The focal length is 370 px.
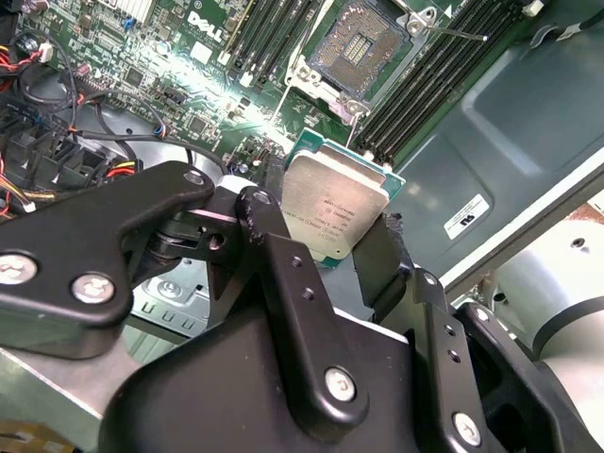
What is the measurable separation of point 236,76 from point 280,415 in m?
0.260

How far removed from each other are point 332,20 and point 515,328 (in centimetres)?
34.7

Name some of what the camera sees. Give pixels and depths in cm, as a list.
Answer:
- cpu (339, 203): 14.5 cm

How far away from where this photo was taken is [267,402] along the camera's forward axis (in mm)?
62

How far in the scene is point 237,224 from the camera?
110 mm

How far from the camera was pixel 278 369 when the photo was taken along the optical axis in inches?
2.72

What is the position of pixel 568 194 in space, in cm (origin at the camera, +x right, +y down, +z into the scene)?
(12.5, -1.4, 17.3)

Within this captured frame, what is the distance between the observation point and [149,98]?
0.980 ft

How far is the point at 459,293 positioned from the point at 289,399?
17.3cm

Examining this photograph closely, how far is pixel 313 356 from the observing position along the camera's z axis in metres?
0.066

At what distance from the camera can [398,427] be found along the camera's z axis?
0.070 m

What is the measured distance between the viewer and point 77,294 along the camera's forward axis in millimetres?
60

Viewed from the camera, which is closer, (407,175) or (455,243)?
(455,243)

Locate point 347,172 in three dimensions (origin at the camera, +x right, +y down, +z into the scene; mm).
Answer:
(18, -20, 140)

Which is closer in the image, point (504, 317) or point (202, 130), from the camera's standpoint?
point (202, 130)

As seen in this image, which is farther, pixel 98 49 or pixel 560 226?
pixel 560 226

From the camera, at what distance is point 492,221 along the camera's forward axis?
0.208 m
